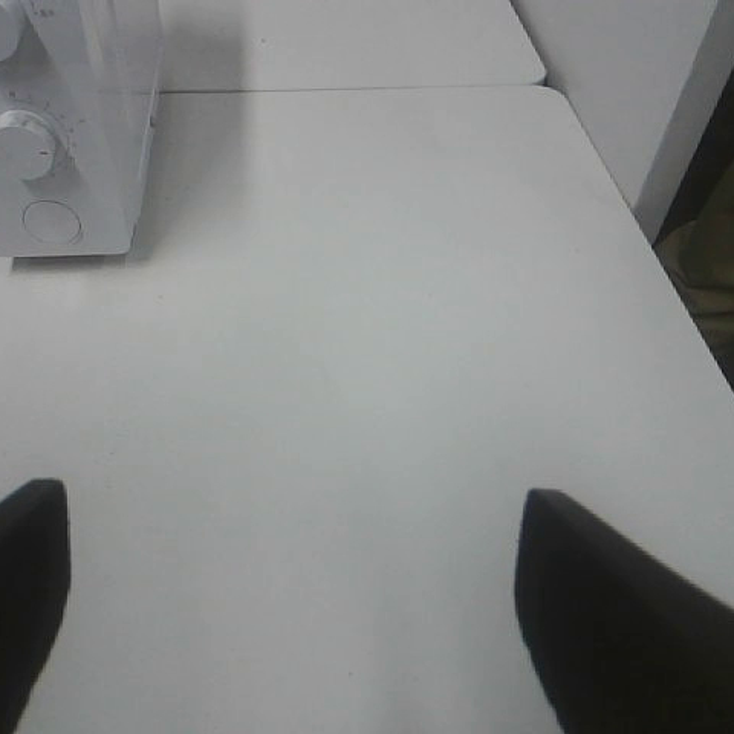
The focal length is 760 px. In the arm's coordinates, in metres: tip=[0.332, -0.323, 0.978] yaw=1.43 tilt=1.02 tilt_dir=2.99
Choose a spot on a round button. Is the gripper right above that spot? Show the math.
Round button: at (49, 222)
Where the gripper would land: below the picture
Error right in the picture ~ -0.151 m
Error up in the picture ~ 0.315 m
Picture right, in the arm's axes = (cos(yaw), sin(yaw)) = (cos(1.43), sin(1.43)) = (0.140, 0.990)
Picture up, in the arm's axes = (-sin(yaw), cos(yaw)) = (-0.990, 0.140)
Move = error right * picture right + error up * picture up = -0.151 * (0.140, 0.990) + 0.315 * (-0.990, 0.140) = (-0.333, -0.105) m
New position = tip + move = (0.332, -0.323) + (-0.333, -0.105) = (-0.001, -0.428) m
Length of the move = sqrt((-0.333)**2 + (-0.105)**2) = 0.349 m
Lined up (within 0.02 m)? 0.349 >= 0.02, so no
